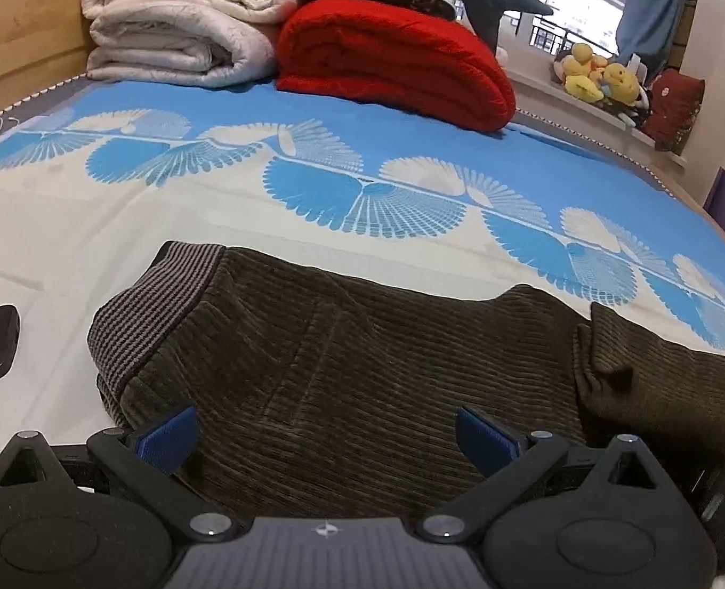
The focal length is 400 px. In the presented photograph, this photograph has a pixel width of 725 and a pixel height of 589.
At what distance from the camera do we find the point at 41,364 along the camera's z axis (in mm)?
217

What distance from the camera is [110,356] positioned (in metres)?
0.173

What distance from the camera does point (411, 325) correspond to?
29.7 centimetres

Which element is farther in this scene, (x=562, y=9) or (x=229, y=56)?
(x=562, y=9)

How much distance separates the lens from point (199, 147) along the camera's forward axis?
52.1 centimetres

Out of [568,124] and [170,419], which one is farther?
[568,124]

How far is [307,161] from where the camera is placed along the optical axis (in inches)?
21.36

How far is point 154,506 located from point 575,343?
0.347m

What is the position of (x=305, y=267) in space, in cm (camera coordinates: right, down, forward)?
(-4.2, -2.0, 29.0)

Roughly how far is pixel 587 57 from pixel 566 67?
125 millimetres

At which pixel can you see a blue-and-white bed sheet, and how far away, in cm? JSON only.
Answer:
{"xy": [74, 212], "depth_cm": 35.8}

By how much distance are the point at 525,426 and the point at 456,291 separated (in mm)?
161

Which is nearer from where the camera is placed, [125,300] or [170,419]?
[170,419]

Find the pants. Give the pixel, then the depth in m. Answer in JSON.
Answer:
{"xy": [341, 362], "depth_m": 0.250}

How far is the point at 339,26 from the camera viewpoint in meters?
0.720

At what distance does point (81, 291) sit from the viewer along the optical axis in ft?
0.915

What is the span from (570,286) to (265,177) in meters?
0.404

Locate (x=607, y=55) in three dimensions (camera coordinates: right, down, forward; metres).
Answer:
(1.349, -1.294, 1.545)

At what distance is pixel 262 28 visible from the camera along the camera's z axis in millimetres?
774
